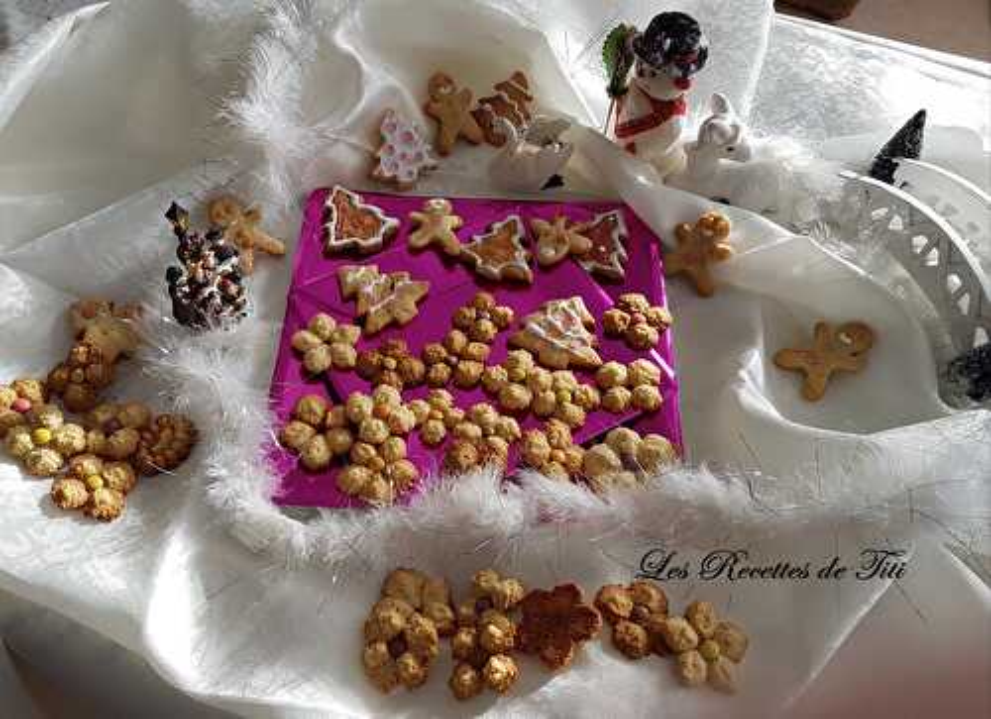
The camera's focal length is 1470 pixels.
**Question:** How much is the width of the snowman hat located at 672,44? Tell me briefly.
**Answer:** Probably around 5.5 centimeters.

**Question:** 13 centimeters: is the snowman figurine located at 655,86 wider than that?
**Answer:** no

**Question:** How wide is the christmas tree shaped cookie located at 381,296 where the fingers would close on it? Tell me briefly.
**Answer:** The christmas tree shaped cookie located at 381,296: about 6.6 centimeters.

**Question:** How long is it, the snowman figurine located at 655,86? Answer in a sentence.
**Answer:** It comes to about 11.6 centimeters.

